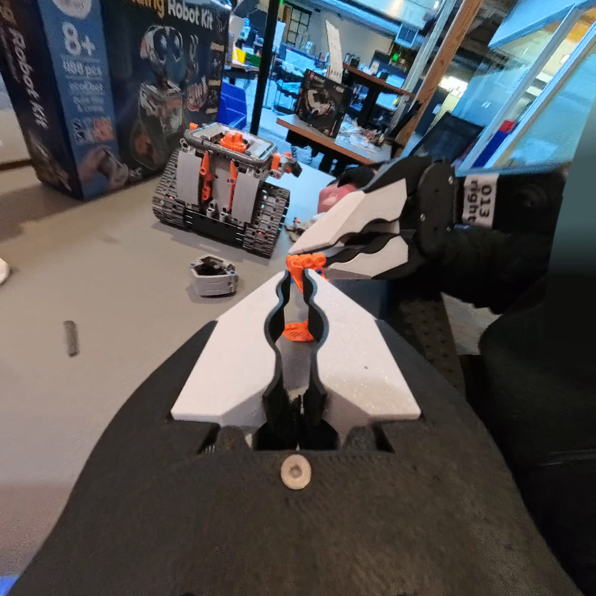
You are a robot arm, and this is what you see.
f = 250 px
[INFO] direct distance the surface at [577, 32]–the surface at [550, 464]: 224.8 inches
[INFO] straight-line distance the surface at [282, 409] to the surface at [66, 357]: 6.6 inches
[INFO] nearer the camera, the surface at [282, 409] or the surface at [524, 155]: the surface at [282, 409]
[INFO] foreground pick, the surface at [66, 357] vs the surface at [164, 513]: the surface at [164, 513]
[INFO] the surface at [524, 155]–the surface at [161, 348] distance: 172.4 inches
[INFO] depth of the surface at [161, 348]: 8.4 inches
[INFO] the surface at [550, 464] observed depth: 6.8 inches
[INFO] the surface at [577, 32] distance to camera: 124.9 inches
